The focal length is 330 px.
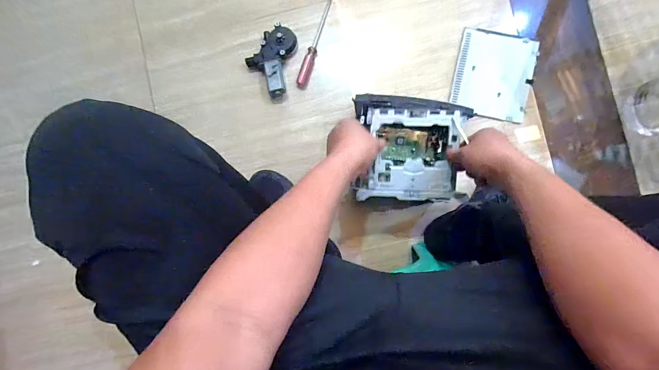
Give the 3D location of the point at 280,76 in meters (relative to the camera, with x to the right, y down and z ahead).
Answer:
(-0.104, -0.232, 0.702)

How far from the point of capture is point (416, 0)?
0.718 metres

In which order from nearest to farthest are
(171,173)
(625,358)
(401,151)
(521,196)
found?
(625,358) → (171,173) → (521,196) → (401,151)

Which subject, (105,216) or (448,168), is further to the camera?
(448,168)

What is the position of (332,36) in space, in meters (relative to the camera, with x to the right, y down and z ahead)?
(0.007, -0.328, 0.724)

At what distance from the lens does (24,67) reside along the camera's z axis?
0.790 metres

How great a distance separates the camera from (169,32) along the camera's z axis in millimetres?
736

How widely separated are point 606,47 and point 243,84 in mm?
760

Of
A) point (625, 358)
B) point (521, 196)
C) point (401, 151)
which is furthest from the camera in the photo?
point (401, 151)

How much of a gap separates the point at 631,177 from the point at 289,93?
721 mm

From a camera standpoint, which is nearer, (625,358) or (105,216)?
(625,358)

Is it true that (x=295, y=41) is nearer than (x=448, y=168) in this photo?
No

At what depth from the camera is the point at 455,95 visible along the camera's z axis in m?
0.691

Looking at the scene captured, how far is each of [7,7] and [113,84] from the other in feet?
1.010

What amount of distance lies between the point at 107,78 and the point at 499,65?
882mm

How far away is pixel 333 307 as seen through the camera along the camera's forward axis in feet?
1.152

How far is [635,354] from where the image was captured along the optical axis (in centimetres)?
22.4

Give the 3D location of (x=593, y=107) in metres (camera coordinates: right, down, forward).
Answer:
(0.535, -0.157, 0.667)

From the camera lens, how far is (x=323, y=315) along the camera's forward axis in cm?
34.5

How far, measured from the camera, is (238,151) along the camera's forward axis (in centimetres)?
73.8

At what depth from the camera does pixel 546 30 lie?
2.239 feet

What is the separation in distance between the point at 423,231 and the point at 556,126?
13.74 inches

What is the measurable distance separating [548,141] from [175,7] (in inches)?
33.15
